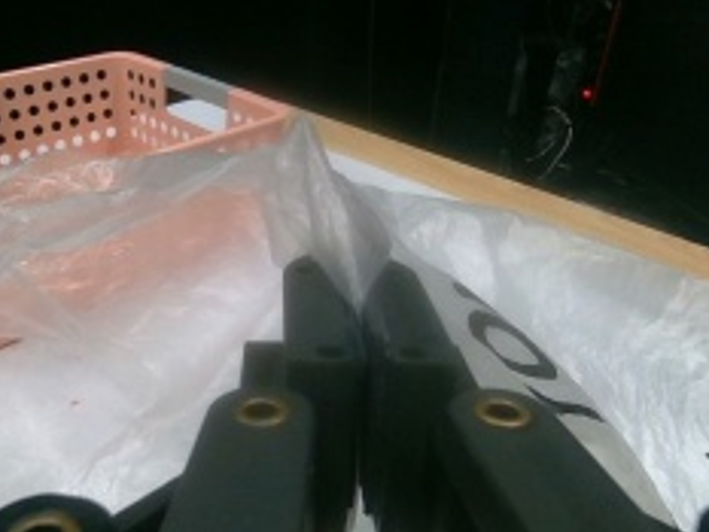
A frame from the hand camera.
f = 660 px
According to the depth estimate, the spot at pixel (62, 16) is 1.0 metres from the camera.
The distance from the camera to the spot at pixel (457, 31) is 1.6 metres.
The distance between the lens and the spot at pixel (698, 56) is 1.7 metres.
